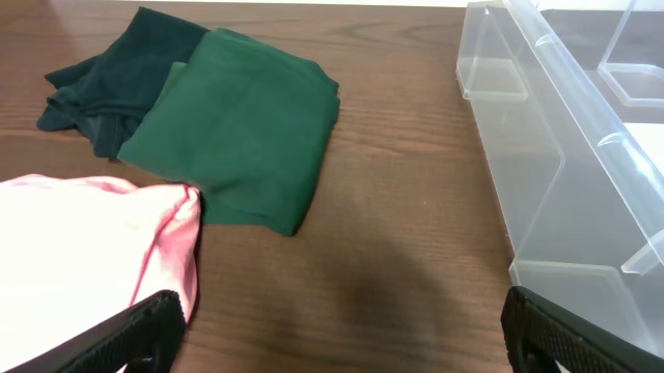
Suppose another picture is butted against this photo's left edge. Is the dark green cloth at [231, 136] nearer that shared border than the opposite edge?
yes
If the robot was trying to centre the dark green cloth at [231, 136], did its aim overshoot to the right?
yes
